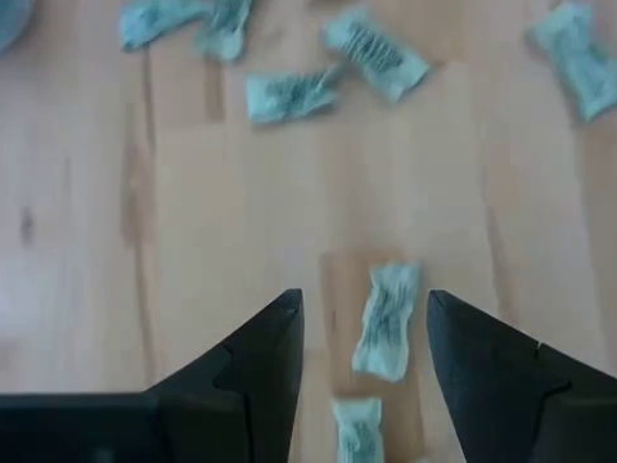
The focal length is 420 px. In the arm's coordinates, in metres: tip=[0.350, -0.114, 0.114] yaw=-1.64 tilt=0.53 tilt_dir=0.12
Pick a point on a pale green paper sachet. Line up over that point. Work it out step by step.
Pale green paper sachet: at (287, 97)
Going straight down, the gripper lands at: (371, 307)
Error right in the image ≈ -0.042 m
Error up in the image ≈ 0.108 m
Image right, in the arm's axes = (cos(yaw), sin(yaw)) = (cos(-1.64), sin(-1.64)) = (-0.069, -0.998)
Image up, in the arm's axes = (-sin(yaw), cos(yaw)) = (0.998, -0.069)
Move = error right · image right + error up · image up = -0.042 · (-0.069, -0.998) + 0.108 · (0.998, -0.069) = (0.111, 0.034) m
Goal = tip + move = (0.350, -0.114) + (0.111, 0.034) = (0.461, -0.080) m
Distance to move = √(0.111² + 0.034²) = 0.116 m
Lined up before moving (within 0.02 m)? 0.116 ≥ 0.02, so no
